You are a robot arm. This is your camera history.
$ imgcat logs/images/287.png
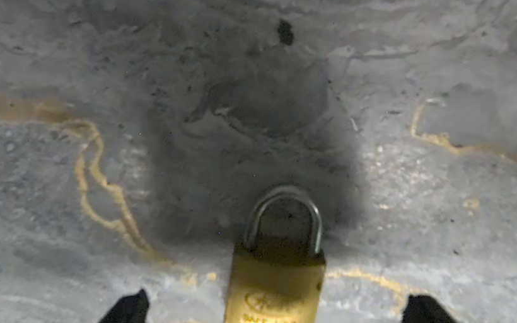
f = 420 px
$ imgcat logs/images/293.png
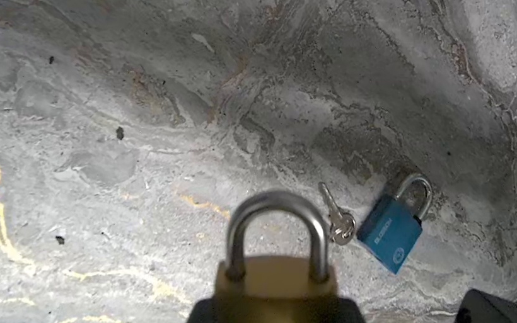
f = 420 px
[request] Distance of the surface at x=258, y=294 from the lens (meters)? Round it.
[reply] 0.09
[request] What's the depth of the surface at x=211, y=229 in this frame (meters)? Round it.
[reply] 0.25
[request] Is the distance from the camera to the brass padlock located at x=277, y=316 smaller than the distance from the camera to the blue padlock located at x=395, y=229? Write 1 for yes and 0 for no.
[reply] 1
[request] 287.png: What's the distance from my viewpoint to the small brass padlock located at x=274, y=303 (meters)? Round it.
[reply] 0.12
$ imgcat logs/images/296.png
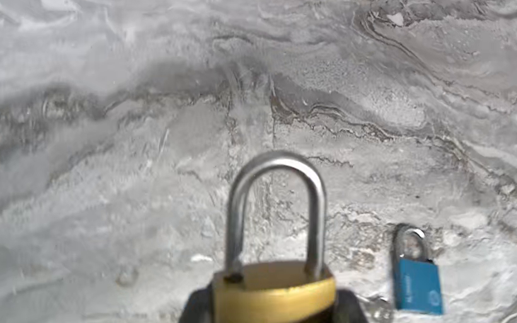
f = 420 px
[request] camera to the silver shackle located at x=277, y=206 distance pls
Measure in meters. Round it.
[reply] 0.35
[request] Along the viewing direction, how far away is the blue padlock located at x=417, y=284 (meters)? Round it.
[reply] 0.34
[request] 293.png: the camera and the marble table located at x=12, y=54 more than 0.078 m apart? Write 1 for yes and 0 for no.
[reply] 1
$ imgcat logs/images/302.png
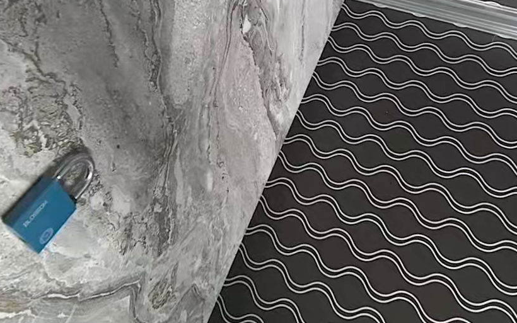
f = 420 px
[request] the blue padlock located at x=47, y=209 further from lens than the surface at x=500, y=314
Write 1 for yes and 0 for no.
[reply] 0
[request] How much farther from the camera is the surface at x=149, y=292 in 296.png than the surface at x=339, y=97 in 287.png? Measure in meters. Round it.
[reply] 0.20
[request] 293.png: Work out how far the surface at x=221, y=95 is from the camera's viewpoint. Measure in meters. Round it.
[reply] 0.23
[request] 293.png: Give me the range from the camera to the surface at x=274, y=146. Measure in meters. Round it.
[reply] 0.25
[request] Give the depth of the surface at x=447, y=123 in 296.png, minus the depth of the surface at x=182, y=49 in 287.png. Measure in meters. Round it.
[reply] 0.33
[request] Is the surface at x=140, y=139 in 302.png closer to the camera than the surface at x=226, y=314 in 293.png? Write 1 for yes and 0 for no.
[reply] 0
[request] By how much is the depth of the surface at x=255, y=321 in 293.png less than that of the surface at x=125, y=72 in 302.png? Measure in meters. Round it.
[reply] 0.23
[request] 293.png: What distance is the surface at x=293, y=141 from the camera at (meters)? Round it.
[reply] 0.26
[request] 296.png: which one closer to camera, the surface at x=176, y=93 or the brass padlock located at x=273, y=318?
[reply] brass padlock located at x=273, y=318
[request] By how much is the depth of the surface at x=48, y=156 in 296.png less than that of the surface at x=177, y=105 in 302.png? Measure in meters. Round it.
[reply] 0.08
